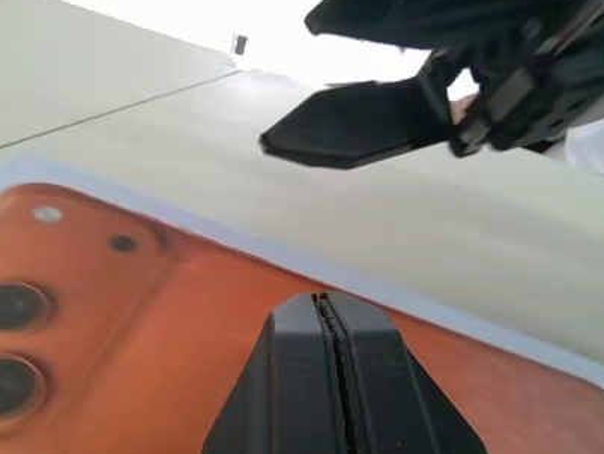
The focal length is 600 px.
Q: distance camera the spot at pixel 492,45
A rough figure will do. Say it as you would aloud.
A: seven inches
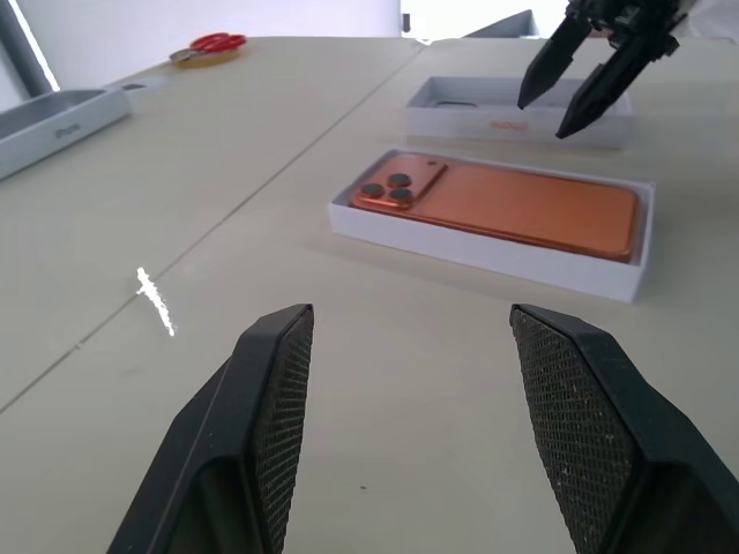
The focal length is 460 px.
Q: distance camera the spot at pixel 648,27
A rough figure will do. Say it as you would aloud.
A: ten inches
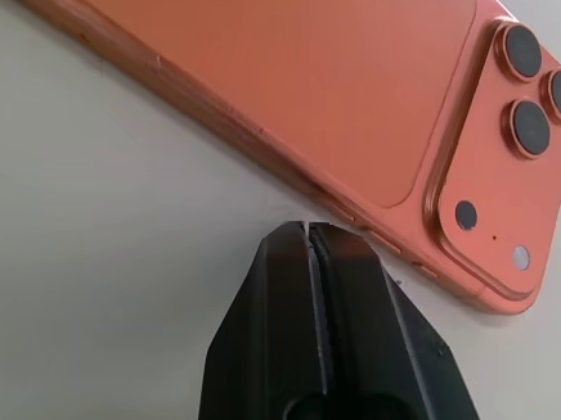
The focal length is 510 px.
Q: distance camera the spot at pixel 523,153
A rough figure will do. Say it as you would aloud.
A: five inches
